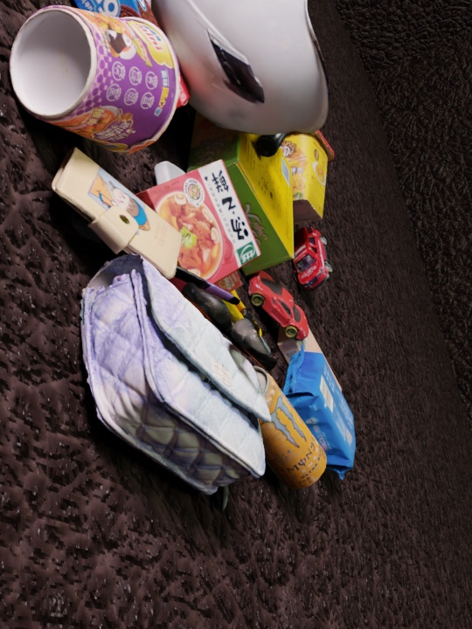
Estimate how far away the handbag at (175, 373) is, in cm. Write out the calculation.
Endpoints: (82, 293), (263, 474)
Actual size ≈ 20.3 cm
Apparent size = sqrt((263 - 82)^2 + (474 - 293)^2) = 256 px
Focal length ≈ 800 px
Depth = focal length * actual size / apparent size = 800 * 20.3 / 256 = 63.4 cm
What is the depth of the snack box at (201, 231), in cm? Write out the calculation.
Endpoints: (161, 162), (236, 289)
Actual size ≈ 14.0 cm
Apparent size = sqrt((236 - 161)^2 + (289 - 162)^2) = 147 px
Depth = focal length * actual size / apparent size = 800 * 14.0 / 147 = 76.2 cm
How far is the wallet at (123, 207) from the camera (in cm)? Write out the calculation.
Endpoints: (58, 169), (177, 266)
Actual size ≈ 12.2 cm
Apparent size = sqrt((177 - 58)^2 + (266 - 169)^2) = 154 px
Depth = focal length * actual size / apparent size = 800 * 12.2 / 154 = 63.4 cm
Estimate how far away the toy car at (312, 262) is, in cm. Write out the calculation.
Endpoints: (303, 227), (316, 287)
Actual size ≈ 9.3 cm
Apparent size = sqrt((316 - 303)^2 + (287 - 227)^2) = 61 px
Depth = focal length * actual size / apparent size = 800 * 9.3 / 61 = 122.0 cm
